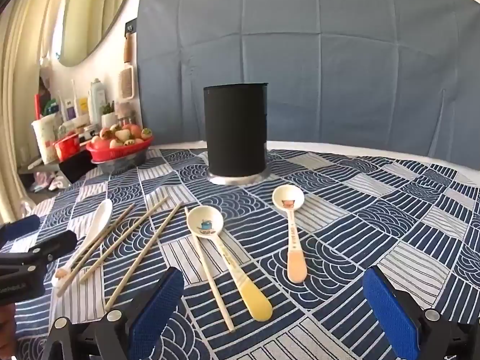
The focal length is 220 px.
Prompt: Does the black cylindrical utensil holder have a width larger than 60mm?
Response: Yes.

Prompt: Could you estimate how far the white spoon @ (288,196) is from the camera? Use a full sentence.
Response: From the viewpoint of this photo, the white spoon @ (288,196) is 302mm away.

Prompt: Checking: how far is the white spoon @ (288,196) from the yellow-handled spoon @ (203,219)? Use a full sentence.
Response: The yellow-handled spoon @ (203,219) lies at a distance from the white spoon @ (288,196) of about 117mm.

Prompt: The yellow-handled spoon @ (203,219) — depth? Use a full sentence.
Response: From the lens, the yellow-handled spoon @ (203,219) is about 253mm away.

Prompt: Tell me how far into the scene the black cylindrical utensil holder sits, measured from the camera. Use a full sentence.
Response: The black cylindrical utensil holder lies at roughly 307mm from the camera.

